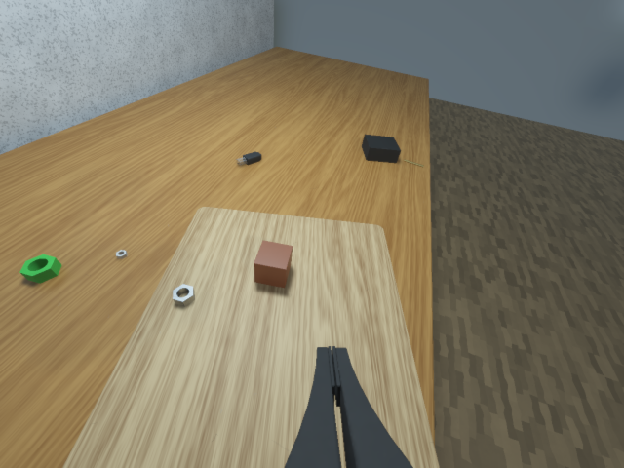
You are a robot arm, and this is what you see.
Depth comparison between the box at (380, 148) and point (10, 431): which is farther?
The box at (380, 148)
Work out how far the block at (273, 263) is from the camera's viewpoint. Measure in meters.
0.285 meters
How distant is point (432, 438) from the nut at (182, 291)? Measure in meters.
0.272 meters
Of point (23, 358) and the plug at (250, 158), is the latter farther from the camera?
Yes
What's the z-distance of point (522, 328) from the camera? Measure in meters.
1.351 meters
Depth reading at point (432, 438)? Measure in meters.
0.221 meters
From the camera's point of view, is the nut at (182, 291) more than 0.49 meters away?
No
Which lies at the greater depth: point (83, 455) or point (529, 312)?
Point (529, 312)
